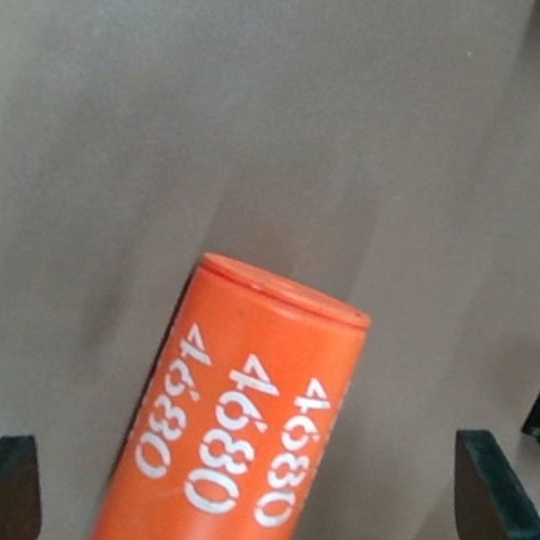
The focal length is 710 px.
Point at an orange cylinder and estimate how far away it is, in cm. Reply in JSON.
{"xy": [228, 462], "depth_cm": 15.7}
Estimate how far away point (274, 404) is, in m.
0.16
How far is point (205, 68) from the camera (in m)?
0.19
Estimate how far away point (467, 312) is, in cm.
22.3
